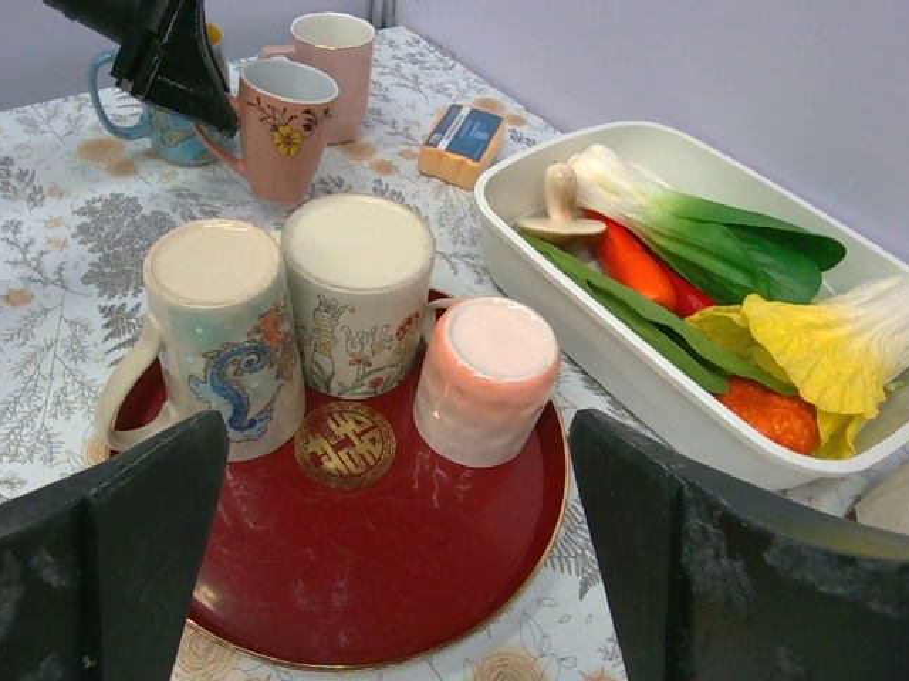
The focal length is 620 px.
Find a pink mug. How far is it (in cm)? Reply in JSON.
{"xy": [283, 105], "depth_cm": 48.5}
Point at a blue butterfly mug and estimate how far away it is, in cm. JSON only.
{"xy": [179, 155], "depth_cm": 60.9}
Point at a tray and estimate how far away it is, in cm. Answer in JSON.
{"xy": [371, 556], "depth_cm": 37.9}
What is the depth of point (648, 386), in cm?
42.9
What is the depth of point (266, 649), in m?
0.338
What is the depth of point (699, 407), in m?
0.398
